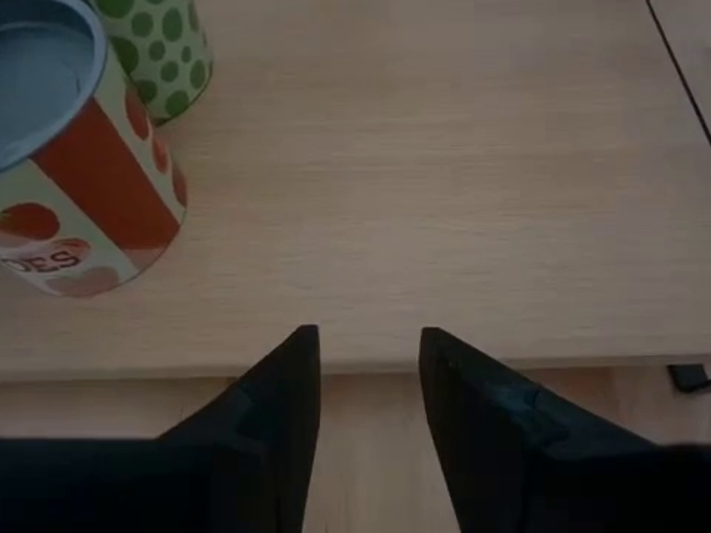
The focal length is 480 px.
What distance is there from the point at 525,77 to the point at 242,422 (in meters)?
0.168

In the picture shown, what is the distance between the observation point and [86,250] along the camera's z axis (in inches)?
5.03

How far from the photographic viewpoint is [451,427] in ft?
0.287

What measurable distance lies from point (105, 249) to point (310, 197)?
0.209 ft

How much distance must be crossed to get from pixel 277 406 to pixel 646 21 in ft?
0.693

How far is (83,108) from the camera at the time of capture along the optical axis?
104 mm

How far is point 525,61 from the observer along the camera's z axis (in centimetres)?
18.4

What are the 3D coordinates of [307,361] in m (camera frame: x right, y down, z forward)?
(-0.009, 0.017, 0.085)

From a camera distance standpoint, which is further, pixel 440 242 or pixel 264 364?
pixel 440 242

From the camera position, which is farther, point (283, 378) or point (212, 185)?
point (212, 185)

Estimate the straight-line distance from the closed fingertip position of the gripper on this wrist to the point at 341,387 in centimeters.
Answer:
6.8

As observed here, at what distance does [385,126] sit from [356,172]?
2.2cm

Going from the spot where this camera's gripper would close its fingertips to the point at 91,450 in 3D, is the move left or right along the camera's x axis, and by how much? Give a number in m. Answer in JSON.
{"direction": "left", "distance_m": 0.025}

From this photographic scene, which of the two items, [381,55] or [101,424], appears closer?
[101,424]

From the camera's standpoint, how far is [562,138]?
16.7 centimetres

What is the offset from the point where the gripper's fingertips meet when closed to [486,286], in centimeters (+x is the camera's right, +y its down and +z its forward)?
(3.3, -1.4, 3.3)

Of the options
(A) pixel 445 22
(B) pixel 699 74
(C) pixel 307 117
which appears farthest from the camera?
(B) pixel 699 74

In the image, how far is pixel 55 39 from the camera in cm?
12.2

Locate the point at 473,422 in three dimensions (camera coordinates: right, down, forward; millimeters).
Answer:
(19, 25, 78)

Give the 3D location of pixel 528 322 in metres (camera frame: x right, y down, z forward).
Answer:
(0.049, 0.016, 0.138)

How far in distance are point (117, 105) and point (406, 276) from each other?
0.297ft

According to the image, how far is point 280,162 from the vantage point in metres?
0.165

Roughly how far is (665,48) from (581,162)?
6.8cm

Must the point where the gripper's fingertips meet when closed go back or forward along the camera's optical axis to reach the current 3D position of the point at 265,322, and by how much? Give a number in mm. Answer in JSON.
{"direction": "forward", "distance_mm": 29}

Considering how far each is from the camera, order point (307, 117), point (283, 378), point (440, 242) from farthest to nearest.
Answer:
point (307, 117)
point (440, 242)
point (283, 378)

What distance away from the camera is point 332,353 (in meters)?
0.134

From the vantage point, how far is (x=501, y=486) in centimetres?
6.9
